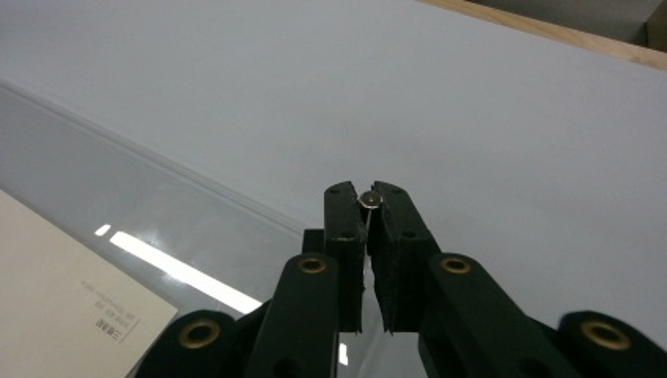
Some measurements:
<question>How much distance separates the camera from the spot at pixel (279, 156)?
A) 32.4 centimeters B) 106.4 centimeters C) 58.7 centimeters D) 17.9 centimeters</question>
<answer>D) 17.9 centimeters</answer>
<question>How much distance separates the camera from the spot at pixel (428, 211)?
A) 25.5 centimeters B) 16.3 centimeters C) 6.7 centimeters D) 10.4 centimeters</question>
<answer>B) 16.3 centimeters</answer>
<question>How much distance separates the camera from the spot at pixel (483, 106)?
A) 42.6 centimeters B) 10.1 centimeters C) 20.7 centimeters D) 4.9 centimeters</question>
<answer>C) 20.7 centimeters</answer>
<question>How much distance separates the camera from the spot at pixel (192, 282)?
A) 7.0 centimeters B) 13.9 centimeters</question>
<answer>B) 13.9 centimeters</answer>
<question>How much distance separates the camera from the spot at pixel (186, 199)?
A) 8.2 centimeters B) 16.2 centimeters</question>
<answer>B) 16.2 centimeters</answer>
<question>How much distance separates the camera from the spot at pixel (387, 81)?
A) 41.6 centimeters B) 21.7 centimeters</question>
<answer>B) 21.7 centimeters</answer>
<question>I want to know how far the spot at pixel (279, 156) is from the spot at pixel (198, 298).
A) 16.8 centimeters B) 7.8 centimeters C) 3.7 centimeters</question>
<answer>B) 7.8 centimeters</answer>
<question>From this vantage point, how far off is the spot at pixel (198, 298)?
A) 24.5 centimeters B) 13.5 centimeters C) 7.5 centimeters</question>
<answer>B) 13.5 centimeters</answer>
